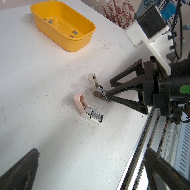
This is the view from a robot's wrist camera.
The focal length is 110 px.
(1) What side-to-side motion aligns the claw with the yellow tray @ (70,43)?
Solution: Roughly 66 mm left for the yellow tray @ (70,43).
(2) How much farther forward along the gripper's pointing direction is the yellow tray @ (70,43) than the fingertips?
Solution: Around 356 mm to go.
